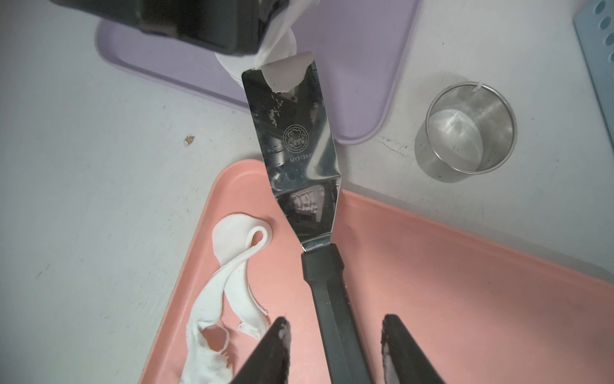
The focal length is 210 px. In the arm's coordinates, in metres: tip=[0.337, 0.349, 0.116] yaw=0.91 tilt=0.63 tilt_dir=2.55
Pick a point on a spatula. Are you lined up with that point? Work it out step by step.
Spatula: at (292, 133)
Going straight down, the gripper lands at: (329, 294)
Offset right in the image ~ -0.028 m
Offset up in the image ~ 0.108 m
Image right, in the arm's axes = (cos(yaw), sin(yaw)) = (cos(0.91), sin(0.91)) = (0.614, 0.790)
Image up, in the arm's axes = (-sin(yaw), cos(yaw)) = (-0.790, 0.614)
Move = offset right * image right + offset up * image up = -0.028 * (0.614, 0.790) + 0.108 * (-0.790, 0.614) = (-0.103, 0.044) m
Goal = tip + move = (0.337, 0.349) + (-0.103, 0.044) = (0.234, 0.393) m
Length of the move = sqrt((-0.103)**2 + 0.044**2) = 0.112 m
Lined up (within 0.02 m)? 0.112 >= 0.02, so no
